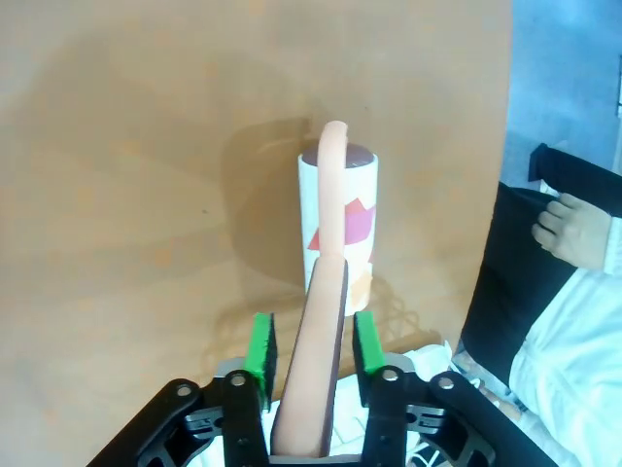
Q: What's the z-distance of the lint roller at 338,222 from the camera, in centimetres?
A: 16.2
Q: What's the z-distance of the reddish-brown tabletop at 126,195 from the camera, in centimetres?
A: 17.6
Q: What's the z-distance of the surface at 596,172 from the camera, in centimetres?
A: 129.3
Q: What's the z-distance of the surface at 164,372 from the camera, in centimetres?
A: 24.1
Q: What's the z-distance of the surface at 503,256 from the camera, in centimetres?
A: 58.2
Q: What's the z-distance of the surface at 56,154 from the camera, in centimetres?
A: 14.9
